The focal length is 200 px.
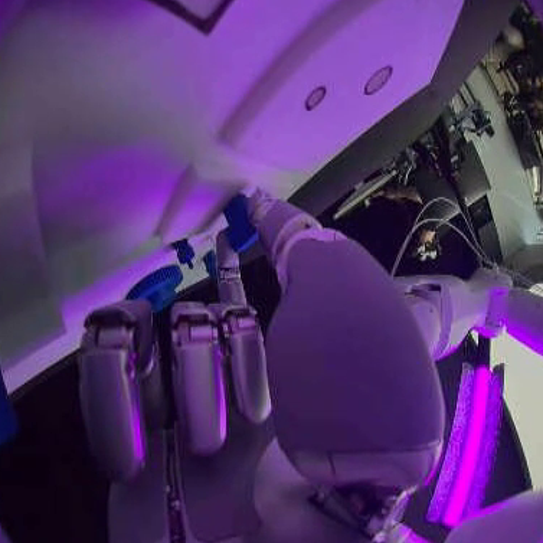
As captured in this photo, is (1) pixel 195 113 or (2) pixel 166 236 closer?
(1) pixel 195 113

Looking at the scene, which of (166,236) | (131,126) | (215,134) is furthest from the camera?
(166,236)

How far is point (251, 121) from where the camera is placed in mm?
75

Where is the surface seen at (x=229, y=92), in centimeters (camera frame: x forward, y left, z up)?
(6.3, 1.6, 5.6)

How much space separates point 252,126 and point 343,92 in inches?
2.22

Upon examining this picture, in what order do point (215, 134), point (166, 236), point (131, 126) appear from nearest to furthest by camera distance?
point (131, 126), point (215, 134), point (166, 236)

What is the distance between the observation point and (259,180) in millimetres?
135

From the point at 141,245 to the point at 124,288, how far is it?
0.056 meters

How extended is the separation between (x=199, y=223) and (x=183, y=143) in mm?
61

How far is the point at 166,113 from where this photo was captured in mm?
53

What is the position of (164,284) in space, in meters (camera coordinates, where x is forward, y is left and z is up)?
(0.163, 0.098, -0.009)

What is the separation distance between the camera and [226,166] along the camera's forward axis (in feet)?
0.327

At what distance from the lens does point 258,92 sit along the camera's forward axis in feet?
0.222

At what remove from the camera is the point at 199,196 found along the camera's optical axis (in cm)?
10.4

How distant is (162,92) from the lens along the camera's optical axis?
4.7 cm

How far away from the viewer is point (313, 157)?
15.5cm

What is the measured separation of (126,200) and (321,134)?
12.4cm

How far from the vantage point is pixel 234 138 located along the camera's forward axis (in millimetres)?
81

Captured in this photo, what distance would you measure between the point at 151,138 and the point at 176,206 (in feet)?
0.134

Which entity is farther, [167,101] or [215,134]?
[215,134]

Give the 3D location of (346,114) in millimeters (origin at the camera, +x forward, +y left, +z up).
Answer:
(113, -51, 88)

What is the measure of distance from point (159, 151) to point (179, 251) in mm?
85

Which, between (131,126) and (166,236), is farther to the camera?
(166,236)
